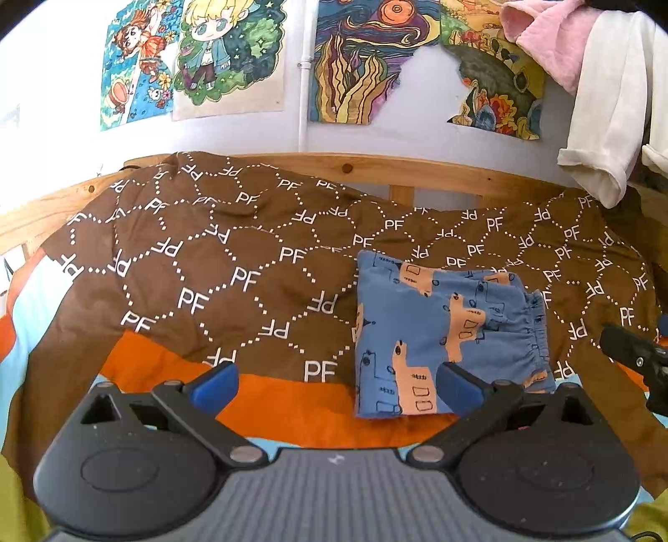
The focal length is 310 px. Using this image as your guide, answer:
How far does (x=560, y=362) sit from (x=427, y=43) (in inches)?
25.09

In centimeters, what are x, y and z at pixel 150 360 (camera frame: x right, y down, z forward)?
(-17.6, 6.8, 24.7)

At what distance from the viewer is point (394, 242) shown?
49.7cm

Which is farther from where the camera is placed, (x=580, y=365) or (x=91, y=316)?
(x=580, y=365)

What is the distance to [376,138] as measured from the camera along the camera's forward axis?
0.583 meters

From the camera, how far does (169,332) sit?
280 millimetres

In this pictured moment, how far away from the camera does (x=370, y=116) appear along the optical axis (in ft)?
1.842

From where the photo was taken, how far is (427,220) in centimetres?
53.7

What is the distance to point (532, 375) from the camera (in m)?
0.264

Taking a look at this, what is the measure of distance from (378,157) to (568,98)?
54.1 centimetres

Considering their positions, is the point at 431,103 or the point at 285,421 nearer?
the point at 285,421

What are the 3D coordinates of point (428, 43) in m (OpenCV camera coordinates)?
(0.193, -0.515, 0.476)

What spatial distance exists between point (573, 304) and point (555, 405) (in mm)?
375

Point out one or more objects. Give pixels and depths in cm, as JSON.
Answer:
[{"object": "wooden bed rail", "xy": [418, 171], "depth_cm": 54.9}, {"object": "blue pants", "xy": [439, 334], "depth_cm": 30.1}]

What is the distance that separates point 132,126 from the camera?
1.822ft

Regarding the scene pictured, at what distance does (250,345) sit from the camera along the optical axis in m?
0.314

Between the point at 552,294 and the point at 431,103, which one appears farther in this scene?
the point at 431,103

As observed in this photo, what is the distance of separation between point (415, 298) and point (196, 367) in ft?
0.772
